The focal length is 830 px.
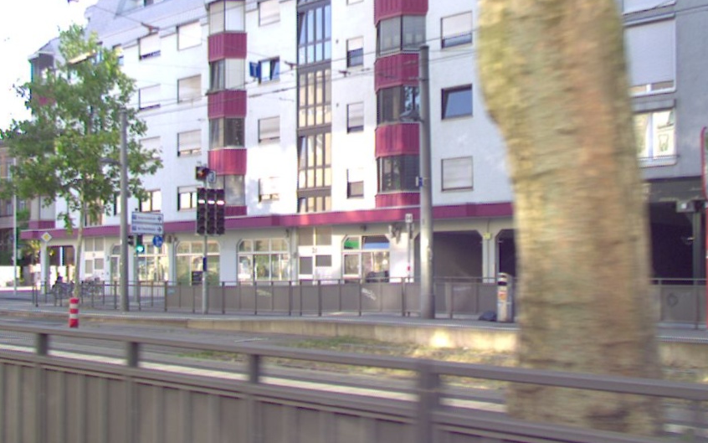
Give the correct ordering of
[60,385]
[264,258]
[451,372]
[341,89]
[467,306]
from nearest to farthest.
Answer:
[60,385] → [451,372] → [467,306] → [341,89] → [264,258]

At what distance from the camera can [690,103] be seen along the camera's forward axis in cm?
2718

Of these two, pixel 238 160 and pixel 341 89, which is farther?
pixel 238 160

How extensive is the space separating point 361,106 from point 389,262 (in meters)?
6.69

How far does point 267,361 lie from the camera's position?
14.5 metres

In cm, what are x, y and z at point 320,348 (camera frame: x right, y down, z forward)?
(-67, 251, 1684)

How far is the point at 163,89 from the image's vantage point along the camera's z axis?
1766 inches

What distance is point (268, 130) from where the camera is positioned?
130 ft

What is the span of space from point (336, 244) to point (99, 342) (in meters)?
18.4

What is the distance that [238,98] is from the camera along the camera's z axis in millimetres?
40607

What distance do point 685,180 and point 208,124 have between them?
2295 cm

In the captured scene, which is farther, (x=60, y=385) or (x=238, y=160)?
(x=238, y=160)

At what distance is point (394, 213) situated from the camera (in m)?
33.6

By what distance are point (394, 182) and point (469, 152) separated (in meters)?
3.36

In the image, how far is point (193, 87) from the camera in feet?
142

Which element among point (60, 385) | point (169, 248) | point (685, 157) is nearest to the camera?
point (60, 385)

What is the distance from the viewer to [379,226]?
3343 cm

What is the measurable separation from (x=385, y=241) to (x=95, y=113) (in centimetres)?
1261

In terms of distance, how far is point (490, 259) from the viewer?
31.6 metres

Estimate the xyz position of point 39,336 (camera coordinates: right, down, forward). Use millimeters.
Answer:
(-7911, 2803, 20808)

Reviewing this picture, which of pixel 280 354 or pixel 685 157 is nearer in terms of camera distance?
pixel 280 354

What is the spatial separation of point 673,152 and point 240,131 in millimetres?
23019

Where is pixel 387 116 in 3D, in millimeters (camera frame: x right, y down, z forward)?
(1384, -4368, 36020)
